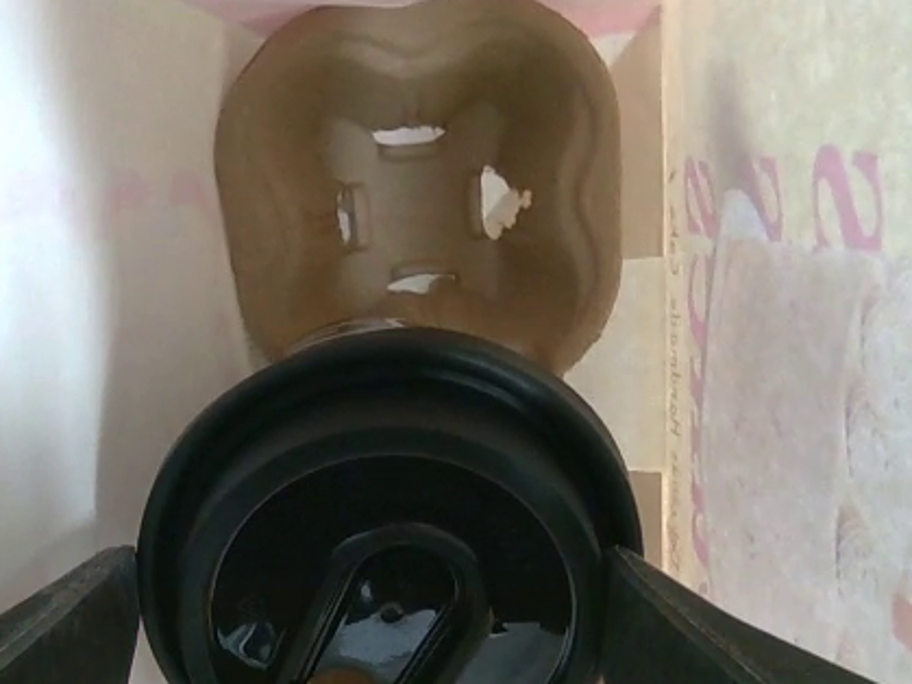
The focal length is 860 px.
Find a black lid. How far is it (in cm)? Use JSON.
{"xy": [379, 530], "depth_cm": 13.2}
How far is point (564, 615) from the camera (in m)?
0.136
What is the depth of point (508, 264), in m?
0.212
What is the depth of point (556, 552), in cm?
13.3
